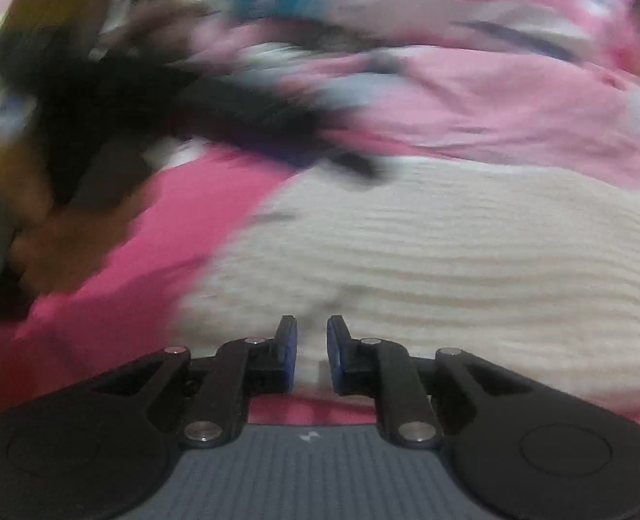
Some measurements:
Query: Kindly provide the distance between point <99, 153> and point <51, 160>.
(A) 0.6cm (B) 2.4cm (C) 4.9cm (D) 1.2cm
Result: B
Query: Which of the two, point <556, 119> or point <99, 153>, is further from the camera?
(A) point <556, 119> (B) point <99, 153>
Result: A
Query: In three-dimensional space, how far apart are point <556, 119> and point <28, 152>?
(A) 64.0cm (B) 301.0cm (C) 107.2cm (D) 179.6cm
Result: A
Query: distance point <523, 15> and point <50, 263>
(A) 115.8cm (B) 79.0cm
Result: B
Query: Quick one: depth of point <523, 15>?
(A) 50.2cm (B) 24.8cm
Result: A
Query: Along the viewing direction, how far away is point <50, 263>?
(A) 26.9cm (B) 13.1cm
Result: B
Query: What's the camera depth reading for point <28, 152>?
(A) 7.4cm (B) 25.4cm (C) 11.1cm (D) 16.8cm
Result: C
